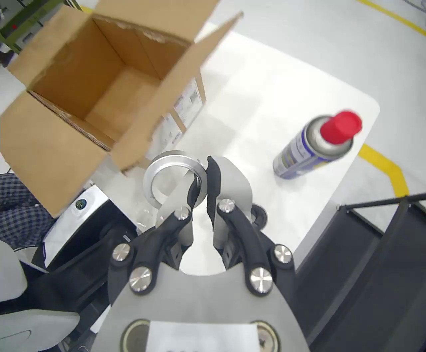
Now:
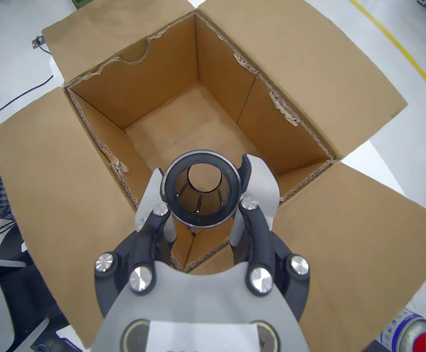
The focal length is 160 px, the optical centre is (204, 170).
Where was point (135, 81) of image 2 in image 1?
[72, 76]
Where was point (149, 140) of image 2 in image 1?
[103, 118]
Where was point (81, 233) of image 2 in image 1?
[46, 151]
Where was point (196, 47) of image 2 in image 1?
[106, 39]
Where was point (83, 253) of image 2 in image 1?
[48, 161]
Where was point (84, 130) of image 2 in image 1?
[39, 102]
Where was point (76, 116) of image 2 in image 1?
[34, 97]
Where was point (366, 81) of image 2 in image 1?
out of view
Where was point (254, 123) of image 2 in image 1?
[163, 68]
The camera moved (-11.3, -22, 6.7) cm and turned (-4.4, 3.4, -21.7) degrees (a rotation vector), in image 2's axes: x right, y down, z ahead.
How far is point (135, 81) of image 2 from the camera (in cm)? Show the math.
Match in image 1: (72, 76)
Lens distortion: too large to triangulate
Estimated depth ≈ 28.0 cm
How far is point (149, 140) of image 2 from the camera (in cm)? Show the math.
Match in image 1: (103, 118)
Lens distortion: small
Corrected for the turn = (103, 118) rotated by (4.4, -3.4, 21.7) degrees = (116, 63)
Disparity in y = 63 - 140 = -77 px
Pixels from centre = 63 - 170 = -107 px
Depth = (focal length * move down - pixels from centre * move ahead) / disparity = (160 * (-22) - (-107) * 6.7) / (-77) = (-3520 - (-716.9)) / (-77) = -2803.1 / (-77) = 36.4 cm
